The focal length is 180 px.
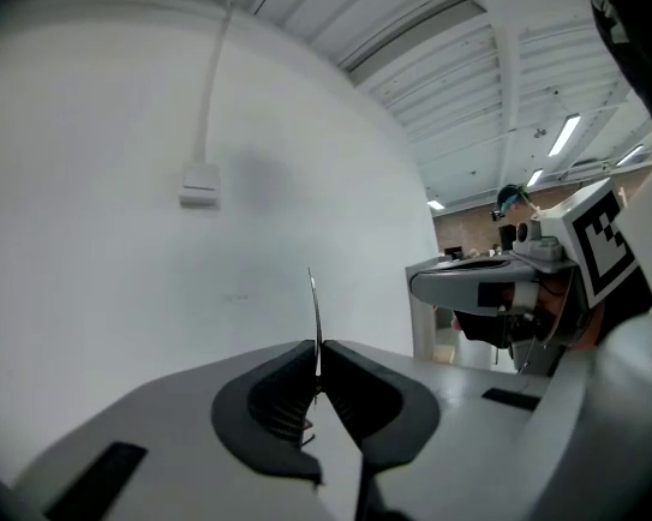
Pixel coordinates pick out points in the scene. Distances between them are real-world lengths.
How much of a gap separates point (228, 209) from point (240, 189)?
66 millimetres

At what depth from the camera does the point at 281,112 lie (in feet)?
1.724

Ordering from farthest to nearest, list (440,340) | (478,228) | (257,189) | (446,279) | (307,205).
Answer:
(478,228) > (440,340) > (307,205) > (257,189) > (446,279)

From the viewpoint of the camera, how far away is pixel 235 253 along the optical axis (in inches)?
15.55

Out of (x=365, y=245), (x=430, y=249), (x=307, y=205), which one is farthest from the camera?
(x=430, y=249)

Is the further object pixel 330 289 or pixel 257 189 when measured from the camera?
pixel 330 289

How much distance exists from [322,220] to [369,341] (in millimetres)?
510

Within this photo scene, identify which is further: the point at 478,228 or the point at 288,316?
the point at 478,228

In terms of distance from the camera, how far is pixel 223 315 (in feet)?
1.178

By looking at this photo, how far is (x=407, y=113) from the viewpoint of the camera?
1506 millimetres

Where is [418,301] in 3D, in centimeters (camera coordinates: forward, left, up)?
(93.2, -50.7, -22.9)

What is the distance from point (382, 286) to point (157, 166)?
883 millimetres

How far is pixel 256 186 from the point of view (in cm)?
44.5

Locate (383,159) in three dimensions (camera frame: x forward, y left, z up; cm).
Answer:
(105.2, -37.8, 65.2)

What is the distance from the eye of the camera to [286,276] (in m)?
0.481

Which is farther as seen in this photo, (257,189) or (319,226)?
(319,226)

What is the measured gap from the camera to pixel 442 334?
113.1 cm

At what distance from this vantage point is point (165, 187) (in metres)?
0.290

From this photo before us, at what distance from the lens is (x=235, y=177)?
40.6 cm

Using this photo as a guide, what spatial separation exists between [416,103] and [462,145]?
1256mm

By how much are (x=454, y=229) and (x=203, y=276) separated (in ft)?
19.266

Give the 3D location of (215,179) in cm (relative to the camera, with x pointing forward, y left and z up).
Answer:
(33.4, 24.0, 17.6)

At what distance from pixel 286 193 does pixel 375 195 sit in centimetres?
53.9
